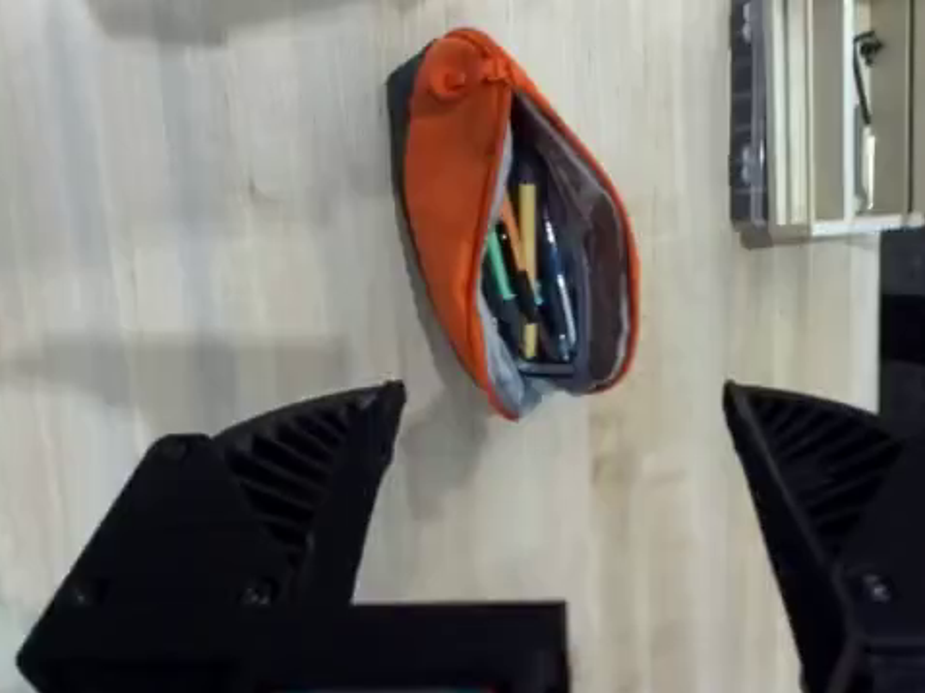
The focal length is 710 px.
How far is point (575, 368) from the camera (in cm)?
46.1
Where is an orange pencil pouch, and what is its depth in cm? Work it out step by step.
Position in the image: (461, 93)
Edge pixels: (417, 249), (609, 182)
Size in pixels = √((609 - 417)² + (249 - 182)²) = 203 px
Actual size ≈ 11.4 cm
Distance = focal length × actual size / size in pixels = 710 × 11.4 / 203 = 39.9 cm
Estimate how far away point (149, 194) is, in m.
0.376
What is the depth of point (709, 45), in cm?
53.6
